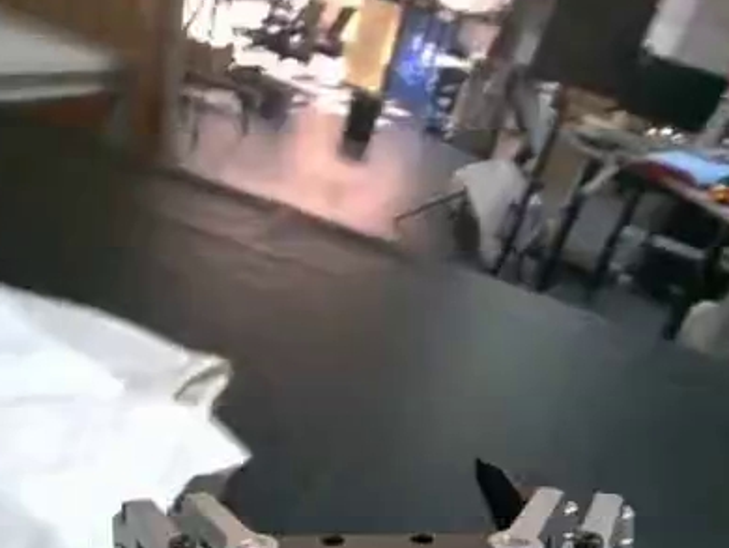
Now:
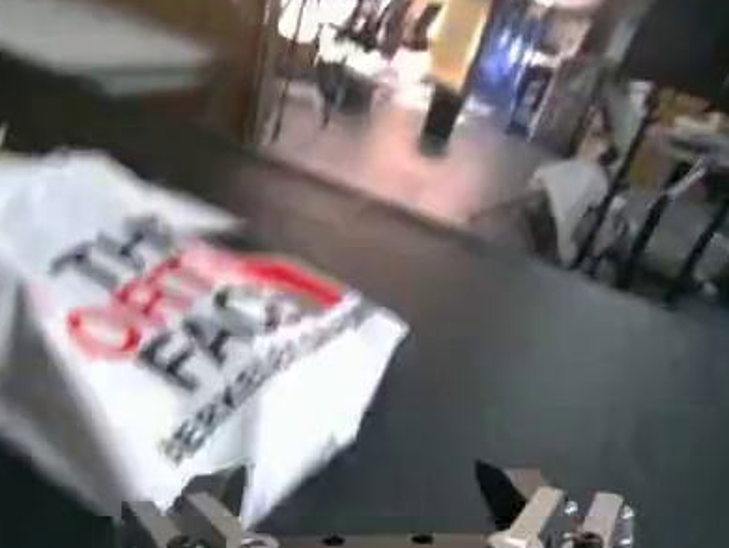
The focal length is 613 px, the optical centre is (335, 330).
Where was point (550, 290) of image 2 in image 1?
[484, 298]
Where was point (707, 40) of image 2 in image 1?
[609, 42]
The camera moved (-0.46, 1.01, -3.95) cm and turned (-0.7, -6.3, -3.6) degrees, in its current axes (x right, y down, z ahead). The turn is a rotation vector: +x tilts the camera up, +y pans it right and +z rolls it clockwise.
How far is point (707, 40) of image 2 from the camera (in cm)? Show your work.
Same point in image 1: (609, 42)
Lens distortion: small
Corrected for the turn = (609, 42) rotated by (0.7, 6.3, 3.6) degrees = (716, 36)
Parallax in x = 716 - 707 = 9 px, too small to triangulate
Estimated depth ≈ 188.6 cm
